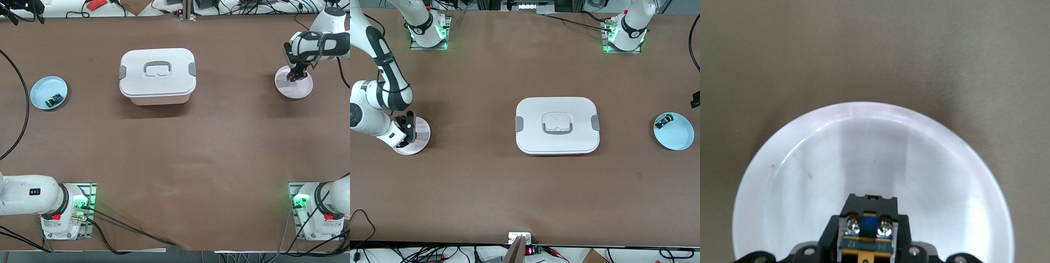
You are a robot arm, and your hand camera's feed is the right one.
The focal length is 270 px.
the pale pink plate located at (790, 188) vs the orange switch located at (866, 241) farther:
pale pink plate
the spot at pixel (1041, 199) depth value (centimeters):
16.9
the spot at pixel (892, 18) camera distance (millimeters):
172
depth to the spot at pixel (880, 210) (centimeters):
13.7
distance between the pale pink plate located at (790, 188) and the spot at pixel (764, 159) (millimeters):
27
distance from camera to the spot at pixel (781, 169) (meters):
0.186
